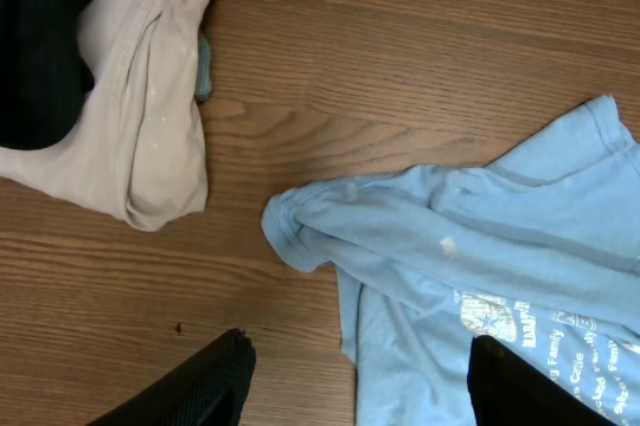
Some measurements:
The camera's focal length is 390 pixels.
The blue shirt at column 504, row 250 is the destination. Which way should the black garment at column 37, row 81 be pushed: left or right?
right
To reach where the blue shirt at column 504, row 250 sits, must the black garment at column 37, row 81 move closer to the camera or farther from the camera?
farther
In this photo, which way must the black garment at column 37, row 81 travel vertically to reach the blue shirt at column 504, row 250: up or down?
down
